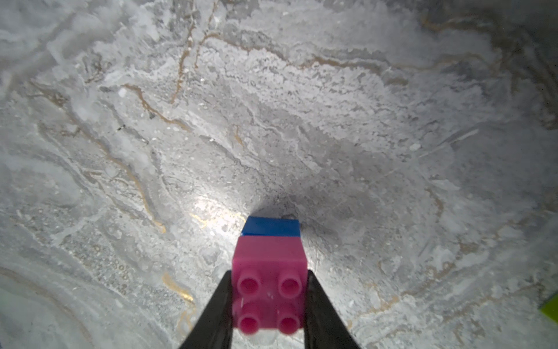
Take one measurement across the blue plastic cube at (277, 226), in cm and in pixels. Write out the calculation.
Physical size ≈ 3.0 cm
Opposite edges: (244, 226), (299, 227)
Apparent size = √((299 - 244)² + (227 - 226)²) = 55 px
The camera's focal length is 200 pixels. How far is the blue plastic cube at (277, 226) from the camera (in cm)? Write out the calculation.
Depth = focal length × physical size / apparent size = 200 × 3.0 / 55 = 10.9 cm
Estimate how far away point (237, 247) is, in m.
0.09
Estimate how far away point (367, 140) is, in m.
0.10
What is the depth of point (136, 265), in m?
0.13
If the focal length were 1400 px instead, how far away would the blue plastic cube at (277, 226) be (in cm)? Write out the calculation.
Depth = focal length × physical size / apparent size = 1400 × 3.0 / 55 = 76.4 cm
